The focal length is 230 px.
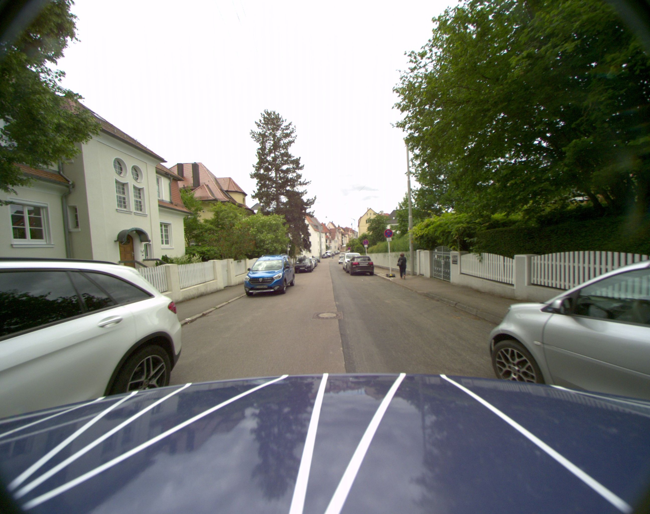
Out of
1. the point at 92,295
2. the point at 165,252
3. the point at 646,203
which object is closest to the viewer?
the point at 92,295

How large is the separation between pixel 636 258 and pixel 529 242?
243 centimetres

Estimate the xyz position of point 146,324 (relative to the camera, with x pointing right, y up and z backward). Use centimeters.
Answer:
(-194, -70, -247)

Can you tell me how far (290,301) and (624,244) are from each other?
8952 millimetres

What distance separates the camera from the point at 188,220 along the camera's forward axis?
22.8 meters

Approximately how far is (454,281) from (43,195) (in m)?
18.0

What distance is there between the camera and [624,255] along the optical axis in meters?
4.72

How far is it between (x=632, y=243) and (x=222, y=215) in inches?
931

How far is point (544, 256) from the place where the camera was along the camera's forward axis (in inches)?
255

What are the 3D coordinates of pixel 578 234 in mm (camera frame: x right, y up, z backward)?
(6114, 600, -5527)

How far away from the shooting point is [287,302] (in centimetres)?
883

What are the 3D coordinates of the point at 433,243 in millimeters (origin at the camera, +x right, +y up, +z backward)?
(6372, 980, -13531)

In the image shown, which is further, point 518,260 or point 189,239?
point 189,239

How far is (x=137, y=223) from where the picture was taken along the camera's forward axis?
12.9m

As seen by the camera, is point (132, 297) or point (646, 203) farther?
point (646, 203)

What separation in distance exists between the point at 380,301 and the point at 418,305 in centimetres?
138

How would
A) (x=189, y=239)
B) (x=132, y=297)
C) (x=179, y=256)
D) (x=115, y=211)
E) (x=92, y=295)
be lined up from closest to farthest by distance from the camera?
(x=92, y=295) < (x=132, y=297) < (x=115, y=211) < (x=179, y=256) < (x=189, y=239)

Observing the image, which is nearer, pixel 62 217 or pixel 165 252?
pixel 62 217

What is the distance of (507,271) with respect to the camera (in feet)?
24.1

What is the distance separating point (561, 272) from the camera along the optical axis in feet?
18.5

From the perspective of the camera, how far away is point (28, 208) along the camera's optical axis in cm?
900

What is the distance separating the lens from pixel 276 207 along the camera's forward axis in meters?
36.7

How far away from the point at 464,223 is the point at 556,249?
4572mm
